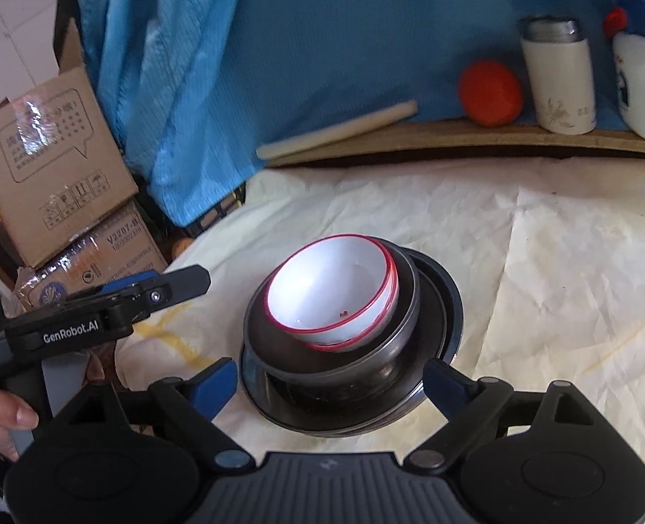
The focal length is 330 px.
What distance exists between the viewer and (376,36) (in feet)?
1.063

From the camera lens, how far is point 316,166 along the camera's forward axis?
1.599 ft

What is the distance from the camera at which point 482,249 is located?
0.264m

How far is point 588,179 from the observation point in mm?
248

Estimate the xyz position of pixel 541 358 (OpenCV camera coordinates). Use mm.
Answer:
(142, 61, 174)

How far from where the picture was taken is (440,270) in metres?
0.234

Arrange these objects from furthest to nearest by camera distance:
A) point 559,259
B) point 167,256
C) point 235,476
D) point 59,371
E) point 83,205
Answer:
point 167,256
point 83,205
point 559,259
point 59,371
point 235,476

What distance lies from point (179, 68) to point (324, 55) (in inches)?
7.20

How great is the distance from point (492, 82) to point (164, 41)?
1.027 ft

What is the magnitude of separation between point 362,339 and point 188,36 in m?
0.337

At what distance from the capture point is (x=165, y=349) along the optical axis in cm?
32.0

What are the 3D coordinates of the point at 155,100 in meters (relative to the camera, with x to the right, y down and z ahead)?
(-0.179, -0.176, 0.293)

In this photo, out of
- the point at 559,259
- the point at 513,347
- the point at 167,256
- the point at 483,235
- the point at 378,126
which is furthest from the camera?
the point at 167,256

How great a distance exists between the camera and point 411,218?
0.341 m

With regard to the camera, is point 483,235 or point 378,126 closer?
point 483,235

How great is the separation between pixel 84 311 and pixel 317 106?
0.400 metres

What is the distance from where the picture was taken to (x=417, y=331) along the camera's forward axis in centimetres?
20.9

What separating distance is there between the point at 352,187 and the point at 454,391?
369 millimetres

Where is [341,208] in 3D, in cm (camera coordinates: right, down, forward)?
(2.3, -6.7, 41.1)

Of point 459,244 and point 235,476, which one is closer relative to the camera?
point 235,476

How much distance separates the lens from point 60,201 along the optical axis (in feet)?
0.935

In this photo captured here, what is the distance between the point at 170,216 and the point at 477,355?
421 mm

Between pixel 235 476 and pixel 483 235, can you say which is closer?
pixel 235 476
